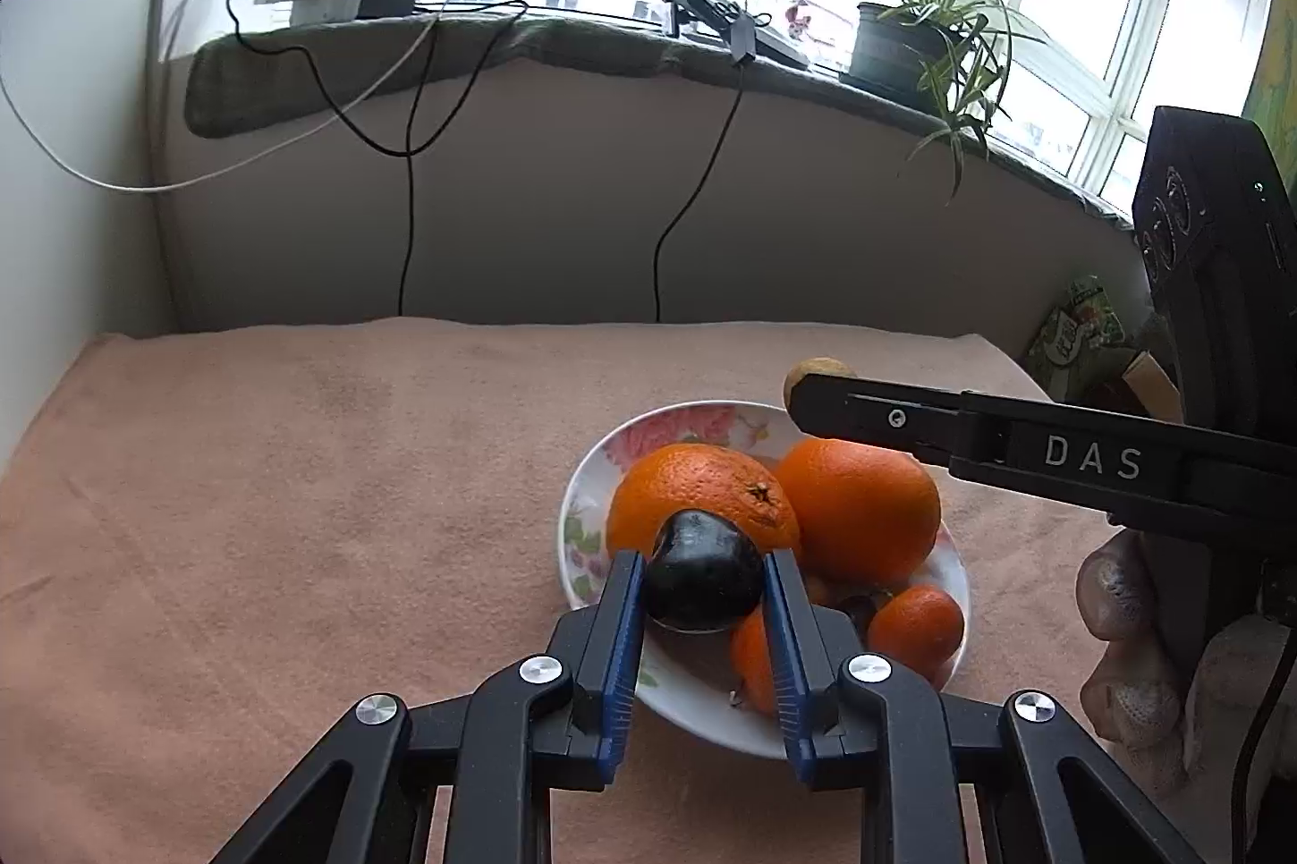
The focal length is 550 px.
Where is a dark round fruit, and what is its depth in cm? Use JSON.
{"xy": [706, 576], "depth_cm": 10.9}
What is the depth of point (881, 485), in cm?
20.7
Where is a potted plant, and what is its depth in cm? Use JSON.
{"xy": [930, 36], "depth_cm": 41.9}
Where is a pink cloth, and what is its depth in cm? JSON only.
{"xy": [313, 501], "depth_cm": 20.4}
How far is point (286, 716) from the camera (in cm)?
13.2
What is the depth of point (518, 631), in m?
0.193
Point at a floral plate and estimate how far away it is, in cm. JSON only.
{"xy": [589, 481], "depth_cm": 22.4}
